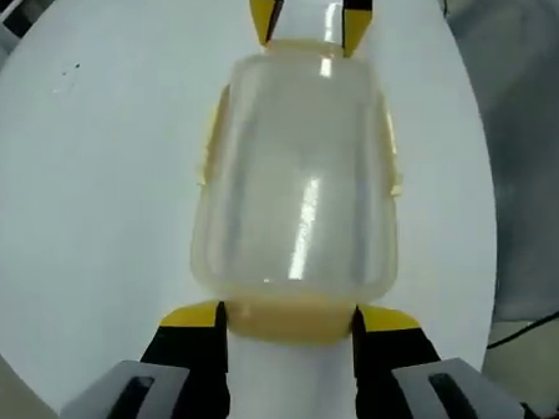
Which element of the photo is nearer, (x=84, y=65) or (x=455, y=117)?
(x=455, y=117)

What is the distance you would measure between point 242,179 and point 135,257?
0.403ft

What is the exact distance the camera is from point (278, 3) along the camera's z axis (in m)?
0.149

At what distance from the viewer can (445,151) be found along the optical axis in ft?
0.730

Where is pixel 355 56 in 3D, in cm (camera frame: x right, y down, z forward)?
(8.7, -17.3, 25.6)

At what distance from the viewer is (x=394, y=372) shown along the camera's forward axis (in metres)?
0.061

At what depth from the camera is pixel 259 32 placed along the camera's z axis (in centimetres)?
17.2

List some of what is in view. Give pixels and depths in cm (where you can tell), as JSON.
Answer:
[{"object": "round white table", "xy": [67, 194], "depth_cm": 23.2}, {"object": "clear plastic food container", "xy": [298, 187]}]

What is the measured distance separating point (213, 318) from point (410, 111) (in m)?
0.256

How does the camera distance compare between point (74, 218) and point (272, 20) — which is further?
point (74, 218)

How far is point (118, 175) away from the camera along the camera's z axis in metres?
0.232

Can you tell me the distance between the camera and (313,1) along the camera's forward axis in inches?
11.39

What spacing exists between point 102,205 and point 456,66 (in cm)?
45.3

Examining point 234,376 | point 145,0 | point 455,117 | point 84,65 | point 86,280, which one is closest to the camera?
point 234,376

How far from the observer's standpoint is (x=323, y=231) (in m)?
0.195

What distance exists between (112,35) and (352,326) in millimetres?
500

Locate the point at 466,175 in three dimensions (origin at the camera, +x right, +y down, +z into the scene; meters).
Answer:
(0.186, -0.028, 0.215)

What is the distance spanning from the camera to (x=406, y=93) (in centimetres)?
24.1
